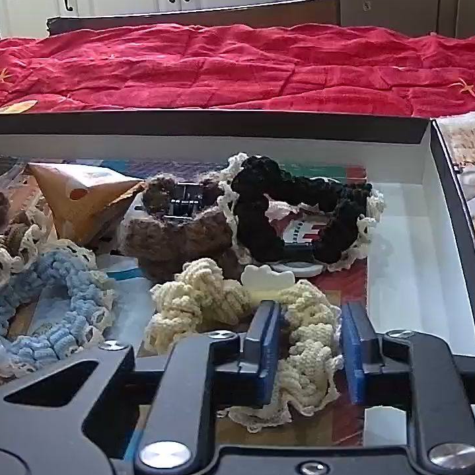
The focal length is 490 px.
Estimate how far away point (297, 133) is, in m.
0.268
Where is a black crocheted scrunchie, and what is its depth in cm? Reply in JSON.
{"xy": [261, 180], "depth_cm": 20.4}
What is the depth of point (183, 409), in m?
0.066
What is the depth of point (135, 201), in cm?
20.1
